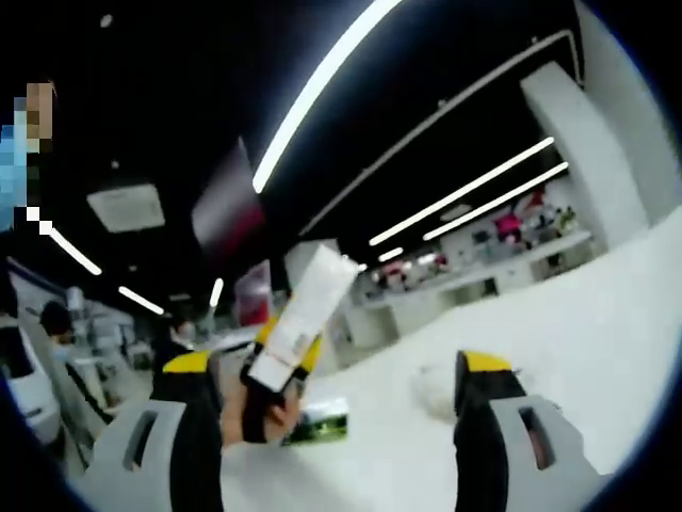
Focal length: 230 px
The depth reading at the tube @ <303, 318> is 0.25 meters.
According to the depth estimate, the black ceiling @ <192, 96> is 1.35 meters from the camera.
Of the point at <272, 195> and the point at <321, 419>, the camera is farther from the point at <272, 195>.
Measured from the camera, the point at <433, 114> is 2.12 meters away.
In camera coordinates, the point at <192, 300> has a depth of 4.40 meters.
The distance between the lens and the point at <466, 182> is 4.06 meters.
